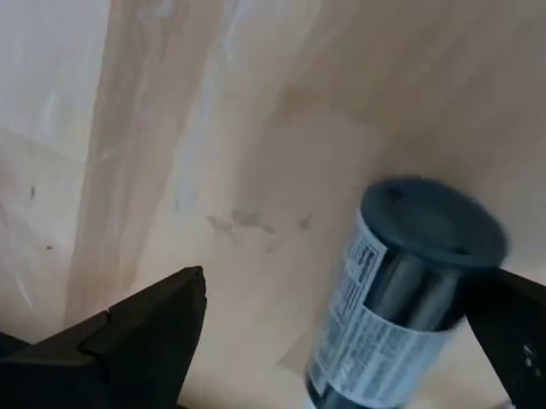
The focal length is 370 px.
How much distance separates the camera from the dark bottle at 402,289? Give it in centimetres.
Estimated at 8.7 centimetres.
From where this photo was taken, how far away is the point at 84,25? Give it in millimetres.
112 millimetres.
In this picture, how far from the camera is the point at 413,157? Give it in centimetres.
About 11.3 centimetres.
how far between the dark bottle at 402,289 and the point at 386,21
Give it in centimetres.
6.9 centimetres
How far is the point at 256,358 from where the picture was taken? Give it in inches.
Depth: 7.4 inches.
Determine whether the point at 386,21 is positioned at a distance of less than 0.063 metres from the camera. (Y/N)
N
